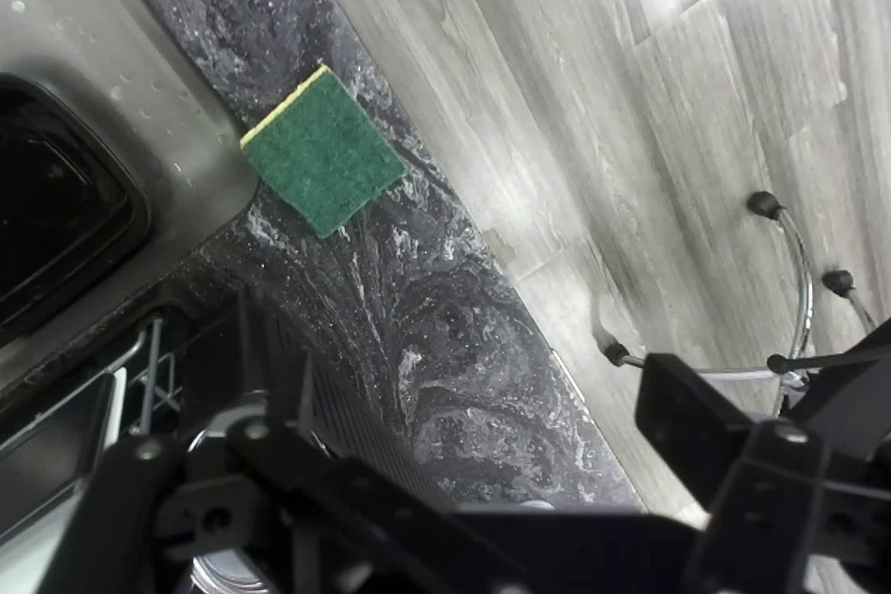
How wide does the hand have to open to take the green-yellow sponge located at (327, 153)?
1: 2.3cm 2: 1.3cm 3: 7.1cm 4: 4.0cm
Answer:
3
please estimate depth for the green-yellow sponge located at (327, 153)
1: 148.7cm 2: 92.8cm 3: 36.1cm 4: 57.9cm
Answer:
3
